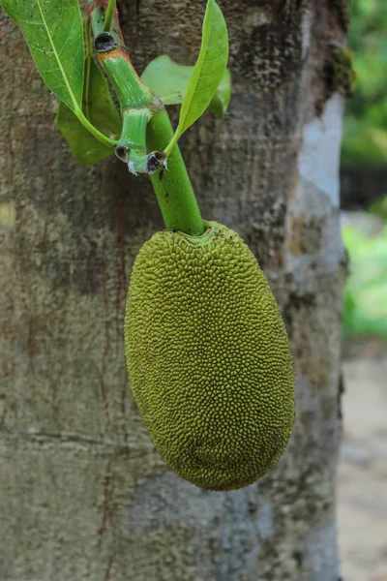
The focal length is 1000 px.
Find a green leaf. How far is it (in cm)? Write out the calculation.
Position in the image: (95, 114)
Edges: (85, 163), (95, 61)
Span in the image = sqrt((95 - 85)^2 + (163 - 61)^2) = 102 px
Real span ≈ 7.7 cm
Distance from the camera = focal length * real span / span in the image = 1000 * 7.7 / 102 = 75.5 cm
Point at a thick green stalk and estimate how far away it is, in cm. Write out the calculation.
Position in the image: (173, 182)
Edges: (155, 115), (188, 233)
Span in the image = sqrt((188 - 155)^2 + (233 - 115)^2) = 123 px
Real span ≈ 8.4 cm
Distance from the camera = focal length * real span / span in the image = 1000 * 8.4 / 123 = 68.3 cm
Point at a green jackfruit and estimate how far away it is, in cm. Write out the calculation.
Position in the image: (208, 357)
Edges: (183, 233), (235, 487)
Span in the image = sqrt((235 - 183)^2 + (487 - 233)^2) = 259 px
Real span ≈ 17.2 cm
Distance from the camera = focal length * real span / span in the image = 1000 * 17.2 / 259 = 66.4 cm
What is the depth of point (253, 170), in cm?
83.7
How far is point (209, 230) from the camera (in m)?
0.691
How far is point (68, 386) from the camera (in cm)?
83.4
